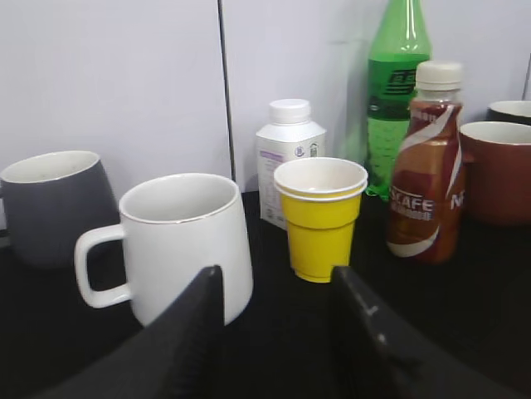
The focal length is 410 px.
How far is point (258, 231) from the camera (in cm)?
38.8
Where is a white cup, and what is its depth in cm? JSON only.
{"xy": [183, 226], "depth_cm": 24.3}
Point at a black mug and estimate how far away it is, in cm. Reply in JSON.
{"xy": [58, 197], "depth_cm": 32.4}
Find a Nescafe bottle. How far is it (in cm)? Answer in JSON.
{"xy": [428, 176], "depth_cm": 30.6}
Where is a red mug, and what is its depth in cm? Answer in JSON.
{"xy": [496, 147], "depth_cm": 36.6}
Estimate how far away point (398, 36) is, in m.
0.400
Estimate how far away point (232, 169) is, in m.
0.467
